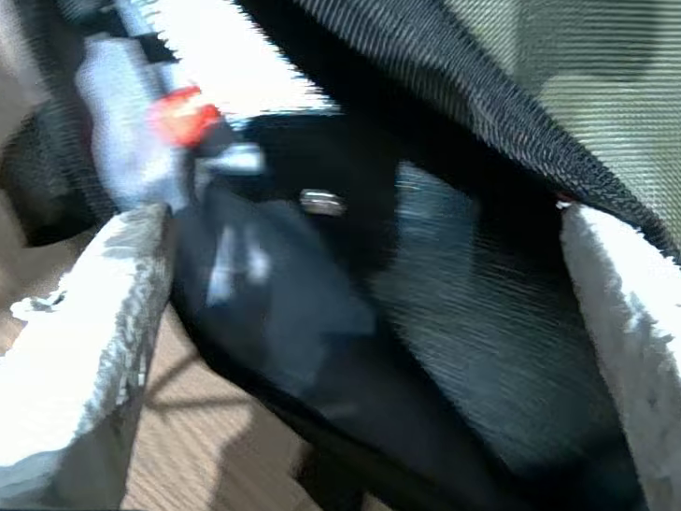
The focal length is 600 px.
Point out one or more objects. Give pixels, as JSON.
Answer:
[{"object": "camouflage lid", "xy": [657, 106]}]

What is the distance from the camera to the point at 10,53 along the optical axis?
0.314 m

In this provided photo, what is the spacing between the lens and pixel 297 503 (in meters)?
0.377

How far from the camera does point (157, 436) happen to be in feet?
1.168

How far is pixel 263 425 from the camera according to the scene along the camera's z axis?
363mm

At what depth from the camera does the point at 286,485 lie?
373mm

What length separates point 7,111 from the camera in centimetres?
30.9
